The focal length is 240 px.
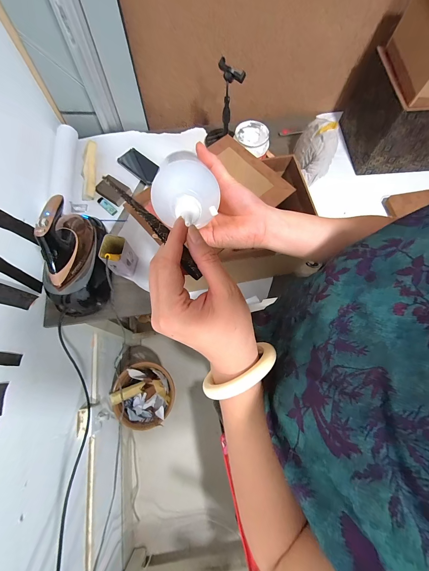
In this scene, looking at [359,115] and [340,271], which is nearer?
[340,271]

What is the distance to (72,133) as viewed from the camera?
868 millimetres

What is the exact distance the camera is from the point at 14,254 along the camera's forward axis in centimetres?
61.0

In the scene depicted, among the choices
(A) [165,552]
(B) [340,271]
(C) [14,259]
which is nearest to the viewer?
(B) [340,271]

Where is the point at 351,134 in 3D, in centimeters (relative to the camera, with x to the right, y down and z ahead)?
(52.3, -57.8, 92.6)

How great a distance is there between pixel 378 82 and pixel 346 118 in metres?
0.167

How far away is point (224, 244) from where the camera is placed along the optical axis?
31.0cm

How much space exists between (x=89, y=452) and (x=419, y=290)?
3.431 ft

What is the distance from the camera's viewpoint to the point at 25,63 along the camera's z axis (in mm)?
729

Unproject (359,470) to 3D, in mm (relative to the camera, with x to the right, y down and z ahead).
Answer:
(86, 109, 142)

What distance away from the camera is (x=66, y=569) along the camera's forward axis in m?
0.684

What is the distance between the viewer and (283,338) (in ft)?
0.927

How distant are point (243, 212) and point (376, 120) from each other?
0.857 m

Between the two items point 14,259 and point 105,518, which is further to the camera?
point 105,518

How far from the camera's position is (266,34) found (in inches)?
29.45

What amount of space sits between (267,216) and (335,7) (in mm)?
887

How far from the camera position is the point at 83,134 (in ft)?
2.987

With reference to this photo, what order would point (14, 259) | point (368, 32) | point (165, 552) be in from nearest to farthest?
point (14, 259), point (368, 32), point (165, 552)

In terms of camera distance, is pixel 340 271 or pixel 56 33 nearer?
pixel 340 271

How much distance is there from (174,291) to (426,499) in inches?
7.28

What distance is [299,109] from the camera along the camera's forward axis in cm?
98.0

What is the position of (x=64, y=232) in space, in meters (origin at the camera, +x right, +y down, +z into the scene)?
(-0.390, -0.138, 0.628)

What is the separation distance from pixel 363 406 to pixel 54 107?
1160 millimetres
